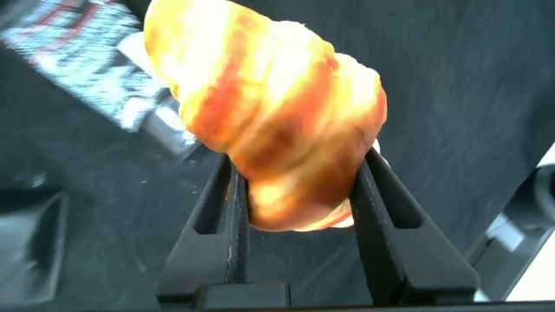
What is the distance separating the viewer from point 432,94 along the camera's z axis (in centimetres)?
29.9

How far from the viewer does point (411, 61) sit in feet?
0.930

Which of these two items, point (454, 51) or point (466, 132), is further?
point (466, 132)

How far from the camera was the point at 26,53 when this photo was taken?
155 millimetres

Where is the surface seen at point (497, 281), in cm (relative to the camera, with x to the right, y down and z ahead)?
(32.2, 18.0, 39.6)

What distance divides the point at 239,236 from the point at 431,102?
0.293m

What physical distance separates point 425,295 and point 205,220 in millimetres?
60

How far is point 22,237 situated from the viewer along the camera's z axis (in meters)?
0.143

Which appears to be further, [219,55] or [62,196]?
[62,196]

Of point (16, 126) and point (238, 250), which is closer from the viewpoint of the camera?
point (238, 250)

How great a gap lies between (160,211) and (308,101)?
161 mm

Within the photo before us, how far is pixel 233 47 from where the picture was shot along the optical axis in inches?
3.11

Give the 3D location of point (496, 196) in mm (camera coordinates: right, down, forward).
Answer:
(291, 54, 359)

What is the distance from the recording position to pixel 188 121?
8.5cm

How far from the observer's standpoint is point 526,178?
0.380 metres

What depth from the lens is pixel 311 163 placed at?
89 mm

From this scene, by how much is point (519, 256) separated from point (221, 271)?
510 millimetres
